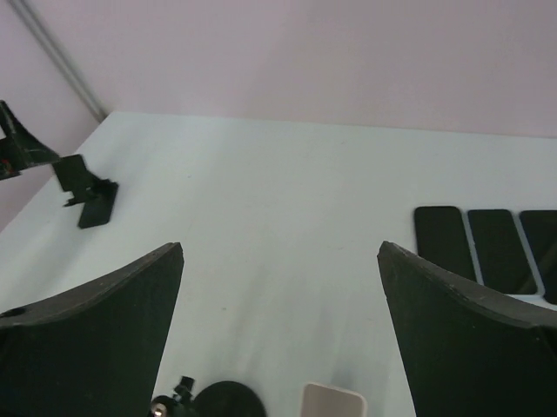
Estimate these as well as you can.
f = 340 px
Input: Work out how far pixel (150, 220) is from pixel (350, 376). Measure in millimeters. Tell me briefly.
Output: It's about 469 millimeters.
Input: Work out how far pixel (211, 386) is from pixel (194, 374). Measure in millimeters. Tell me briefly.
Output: It's about 37 millimeters.
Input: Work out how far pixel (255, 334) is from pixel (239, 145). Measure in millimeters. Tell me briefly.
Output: It's about 432 millimeters.
